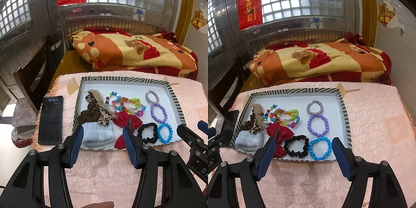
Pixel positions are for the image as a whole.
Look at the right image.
**Question:** Could you tell me the width of the black scrunchie located at (296, 148)? Give it in mm. Digits only.
**Answer:** 60

**Question:** Report the depth value at the pink mat located at (373, 120). Give it in mm. Digits only.
**Answer:** 262

